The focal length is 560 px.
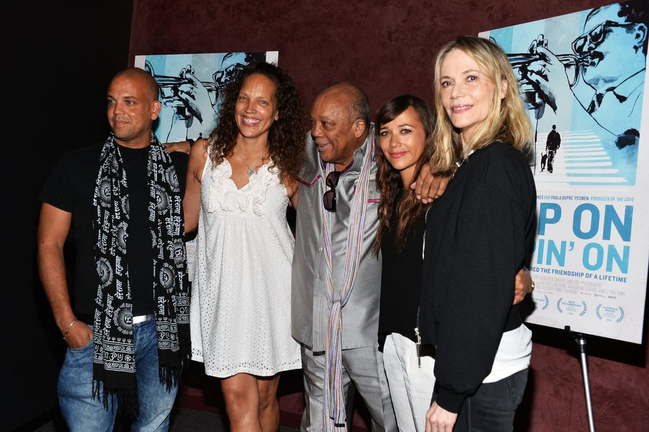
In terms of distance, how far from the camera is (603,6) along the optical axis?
2.64 meters

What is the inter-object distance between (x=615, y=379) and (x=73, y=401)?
2.60m

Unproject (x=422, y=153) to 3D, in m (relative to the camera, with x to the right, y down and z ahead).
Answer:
(0.41, -0.26, 2.35)

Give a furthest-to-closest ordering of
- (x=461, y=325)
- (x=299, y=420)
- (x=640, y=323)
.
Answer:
(x=299, y=420) > (x=640, y=323) > (x=461, y=325)

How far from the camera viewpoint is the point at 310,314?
2.60 m

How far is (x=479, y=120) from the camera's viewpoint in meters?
1.64

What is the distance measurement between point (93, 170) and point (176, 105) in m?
1.55

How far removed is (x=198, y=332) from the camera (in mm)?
2707

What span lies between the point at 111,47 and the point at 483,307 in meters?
3.45

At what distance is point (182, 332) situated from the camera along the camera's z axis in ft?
8.52

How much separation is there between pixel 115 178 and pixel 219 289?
68 centimetres

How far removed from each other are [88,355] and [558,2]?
9.70 feet

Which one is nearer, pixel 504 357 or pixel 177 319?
pixel 504 357

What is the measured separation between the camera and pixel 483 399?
1553 millimetres

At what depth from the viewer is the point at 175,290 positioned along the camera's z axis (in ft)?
8.39

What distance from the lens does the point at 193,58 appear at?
12.5ft

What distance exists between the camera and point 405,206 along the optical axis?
2209mm

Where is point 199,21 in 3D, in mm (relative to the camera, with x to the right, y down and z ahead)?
(-892, -1394, 3986)

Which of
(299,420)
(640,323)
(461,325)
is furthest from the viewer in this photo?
(299,420)

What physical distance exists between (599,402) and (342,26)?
8.77ft

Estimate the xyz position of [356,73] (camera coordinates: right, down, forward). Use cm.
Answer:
(21, -92, 361)

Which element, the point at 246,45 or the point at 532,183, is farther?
the point at 246,45

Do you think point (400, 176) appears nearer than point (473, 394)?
No
